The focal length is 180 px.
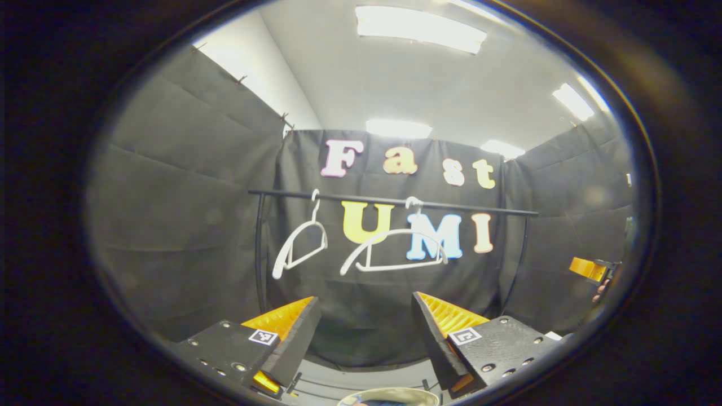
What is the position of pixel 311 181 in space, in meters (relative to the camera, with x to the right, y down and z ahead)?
(-0.354, -0.195, 1.203)

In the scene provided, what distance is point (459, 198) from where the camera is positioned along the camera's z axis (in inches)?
44.27

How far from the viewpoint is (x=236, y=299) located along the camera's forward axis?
677mm

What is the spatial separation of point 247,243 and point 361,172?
91.0cm

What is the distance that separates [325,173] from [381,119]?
8.185 ft

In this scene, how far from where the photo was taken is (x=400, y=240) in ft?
3.447

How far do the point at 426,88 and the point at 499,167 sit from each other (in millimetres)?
1691

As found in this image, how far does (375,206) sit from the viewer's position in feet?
3.773

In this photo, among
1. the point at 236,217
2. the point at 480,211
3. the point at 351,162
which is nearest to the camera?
the point at 480,211

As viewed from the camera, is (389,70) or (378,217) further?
(389,70)

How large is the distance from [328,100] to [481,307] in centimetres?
356.0

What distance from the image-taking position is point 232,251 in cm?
75.4

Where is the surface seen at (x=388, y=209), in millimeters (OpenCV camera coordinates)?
(168, 26, 1133)

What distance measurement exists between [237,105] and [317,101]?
7.233 feet

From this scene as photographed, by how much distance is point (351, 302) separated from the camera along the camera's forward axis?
909 millimetres

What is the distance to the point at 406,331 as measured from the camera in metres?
0.838

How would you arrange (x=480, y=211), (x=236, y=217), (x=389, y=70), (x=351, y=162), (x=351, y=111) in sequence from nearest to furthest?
1. (x=480, y=211)
2. (x=236, y=217)
3. (x=351, y=162)
4. (x=389, y=70)
5. (x=351, y=111)

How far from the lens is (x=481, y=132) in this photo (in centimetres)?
266.8

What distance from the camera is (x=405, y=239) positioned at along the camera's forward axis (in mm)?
1046

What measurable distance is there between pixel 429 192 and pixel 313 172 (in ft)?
2.679

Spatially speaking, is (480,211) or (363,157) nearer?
(480,211)

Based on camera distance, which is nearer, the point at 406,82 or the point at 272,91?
the point at 272,91

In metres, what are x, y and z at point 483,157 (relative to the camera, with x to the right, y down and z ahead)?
(1.051, -0.480, 1.240)
